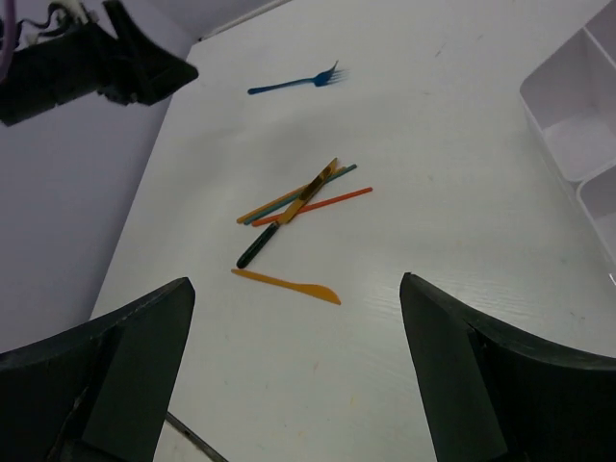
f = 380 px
range to the spot at pixel column 506, row 365:
2.7 inches
camera-to-spot at pixel column 422, row 176 distance:
15.2 inches
Euclidean the spot at pixel column 171, row 331–the spot at pixel column 422, row 176:
12.6 inches
